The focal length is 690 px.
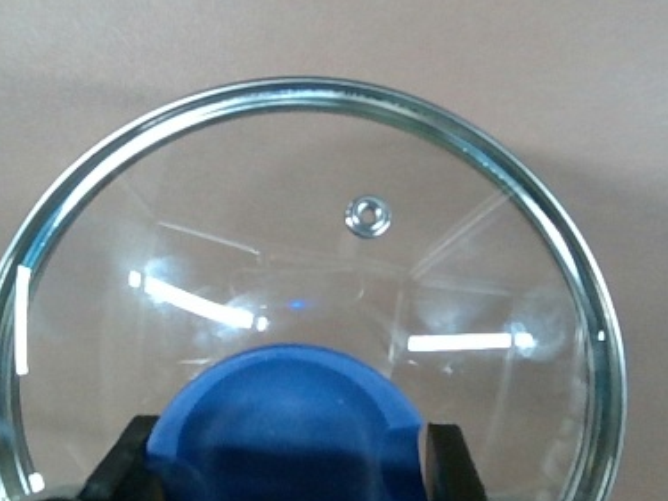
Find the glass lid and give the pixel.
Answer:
[298,266]

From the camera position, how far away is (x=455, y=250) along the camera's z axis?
323mm

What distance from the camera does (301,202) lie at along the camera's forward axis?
323 mm

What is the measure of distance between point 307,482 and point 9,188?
10.36 inches

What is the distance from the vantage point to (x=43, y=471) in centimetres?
19.5

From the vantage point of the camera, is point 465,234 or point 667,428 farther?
point 667,428

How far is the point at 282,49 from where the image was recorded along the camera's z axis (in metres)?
0.32

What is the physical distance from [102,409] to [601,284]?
7.85 inches

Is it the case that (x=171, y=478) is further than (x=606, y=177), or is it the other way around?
(x=606, y=177)

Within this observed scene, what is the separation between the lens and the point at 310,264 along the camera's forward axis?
32.3 centimetres

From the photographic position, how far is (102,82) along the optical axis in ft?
1.07

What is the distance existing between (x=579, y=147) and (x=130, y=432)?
260mm

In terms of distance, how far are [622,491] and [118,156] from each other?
32.1 centimetres

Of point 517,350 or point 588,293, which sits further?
point 517,350

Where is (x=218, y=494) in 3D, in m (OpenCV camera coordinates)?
(-0.023, 0.048, 0.138)

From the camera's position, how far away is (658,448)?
0.36 metres

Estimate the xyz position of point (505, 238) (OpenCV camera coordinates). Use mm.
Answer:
(80, -6, 322)

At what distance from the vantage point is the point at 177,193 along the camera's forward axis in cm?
31.7
